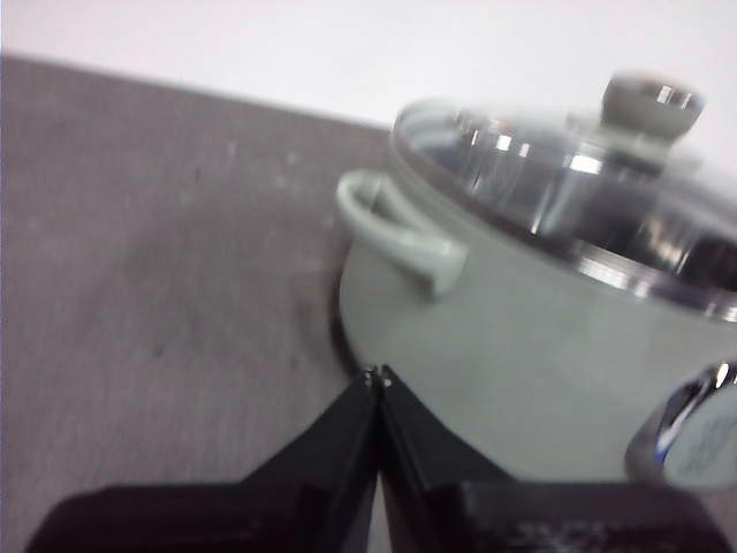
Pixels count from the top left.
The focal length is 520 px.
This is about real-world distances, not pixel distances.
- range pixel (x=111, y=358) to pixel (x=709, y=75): 97.3 centimeters.
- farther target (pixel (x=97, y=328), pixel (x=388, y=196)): Pixel (x=97, y=328).
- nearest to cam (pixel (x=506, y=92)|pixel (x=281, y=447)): Pixel (x=281, y=447).
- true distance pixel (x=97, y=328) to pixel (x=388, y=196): 18.0 centimeters.
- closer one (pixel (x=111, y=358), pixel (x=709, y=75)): Pixel (x=111, y=358).
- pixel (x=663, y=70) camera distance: 83.8 centimeters.
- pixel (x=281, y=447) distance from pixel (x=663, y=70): 87.4 centimeters.
